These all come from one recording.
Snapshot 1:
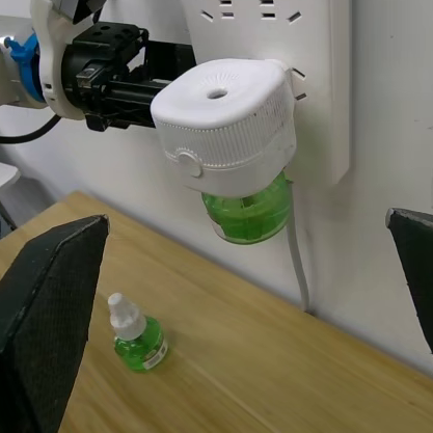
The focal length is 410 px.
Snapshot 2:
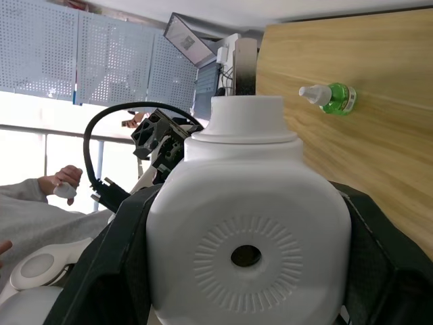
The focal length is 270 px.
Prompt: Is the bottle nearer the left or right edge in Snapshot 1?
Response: Left

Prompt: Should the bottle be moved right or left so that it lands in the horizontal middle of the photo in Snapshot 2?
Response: Left

